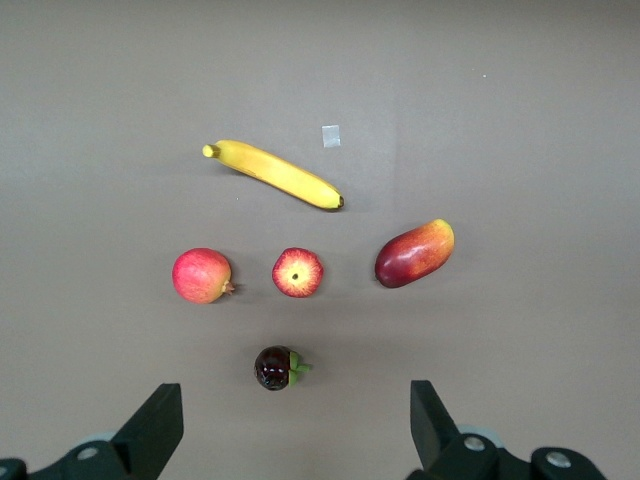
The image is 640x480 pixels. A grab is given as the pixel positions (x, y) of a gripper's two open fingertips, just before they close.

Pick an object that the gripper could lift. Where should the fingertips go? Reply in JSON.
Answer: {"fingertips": [[257, 343], [297, 390]]}

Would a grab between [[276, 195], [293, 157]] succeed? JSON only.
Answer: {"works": true}

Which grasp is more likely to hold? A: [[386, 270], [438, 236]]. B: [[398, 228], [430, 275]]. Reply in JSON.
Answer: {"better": "B", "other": "too_narrow"}

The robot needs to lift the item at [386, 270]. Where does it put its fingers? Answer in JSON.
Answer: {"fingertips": [[398, 227], [426, 279]]}

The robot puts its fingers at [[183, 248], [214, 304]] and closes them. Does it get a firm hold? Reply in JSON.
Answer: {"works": true}

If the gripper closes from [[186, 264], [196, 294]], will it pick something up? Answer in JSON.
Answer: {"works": false, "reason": "too_narrow"}

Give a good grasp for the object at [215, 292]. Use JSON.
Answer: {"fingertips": [[188, 245], [218, 303]]}

